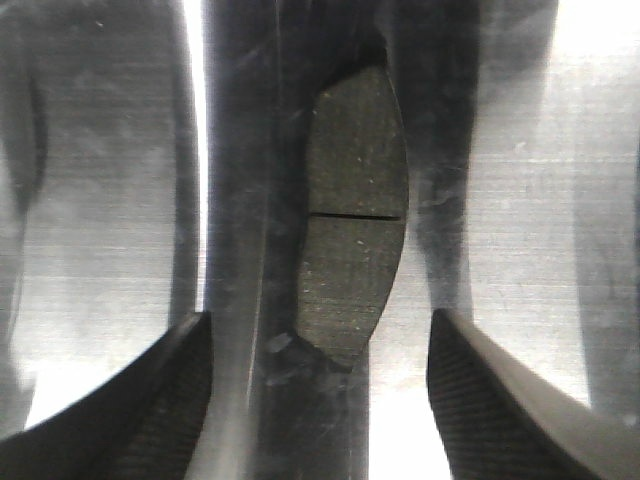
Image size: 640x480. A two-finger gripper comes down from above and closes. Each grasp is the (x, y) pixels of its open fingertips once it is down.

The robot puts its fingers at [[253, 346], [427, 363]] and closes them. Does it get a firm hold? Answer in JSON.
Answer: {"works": false, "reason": "slips"}

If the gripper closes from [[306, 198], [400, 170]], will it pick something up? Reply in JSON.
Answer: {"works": false, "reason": "too_narrow"}

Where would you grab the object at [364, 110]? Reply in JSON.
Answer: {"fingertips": [[261, 225], [444, 244]]}

